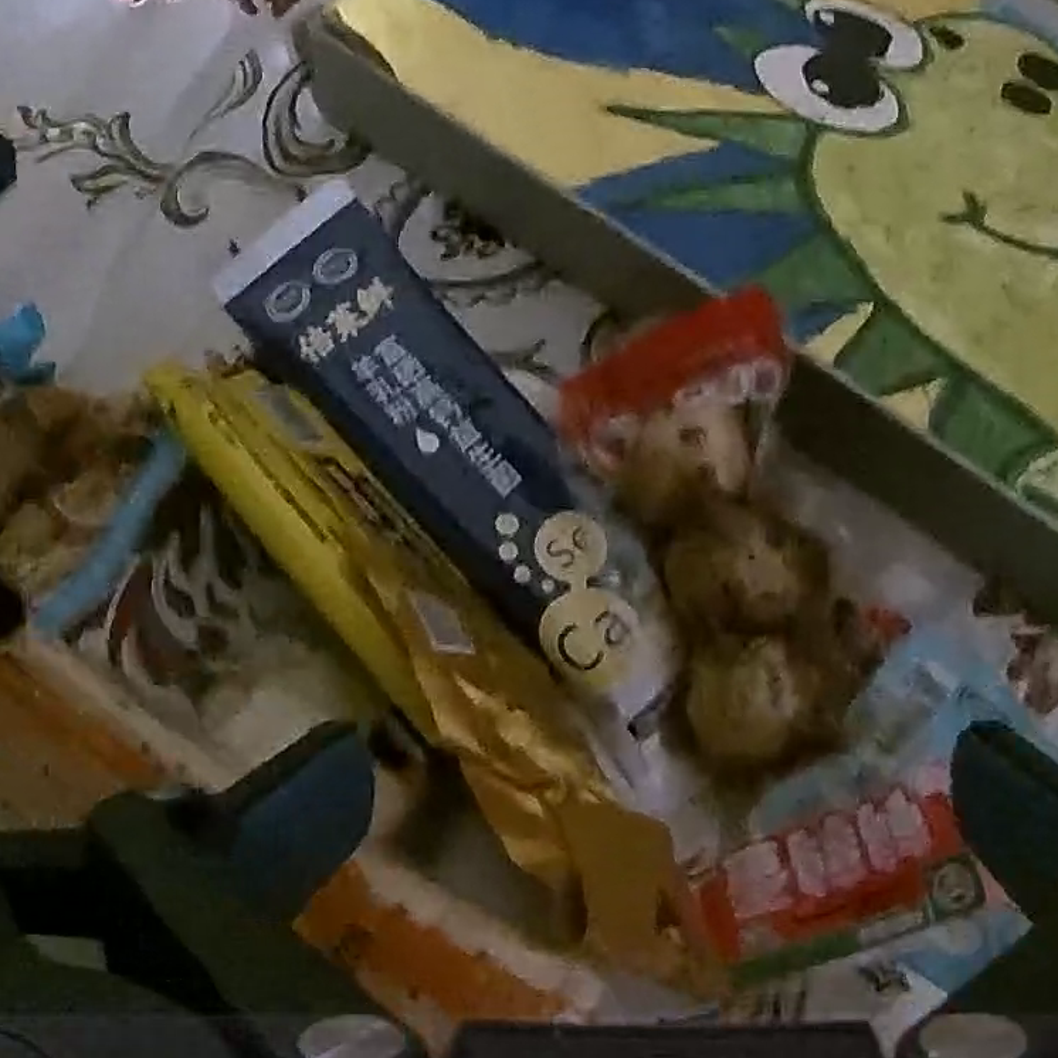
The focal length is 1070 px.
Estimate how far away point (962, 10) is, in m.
0.39
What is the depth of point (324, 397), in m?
0.25
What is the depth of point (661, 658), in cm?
23.3
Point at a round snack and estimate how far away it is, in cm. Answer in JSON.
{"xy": [750, 698], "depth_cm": 21.6}
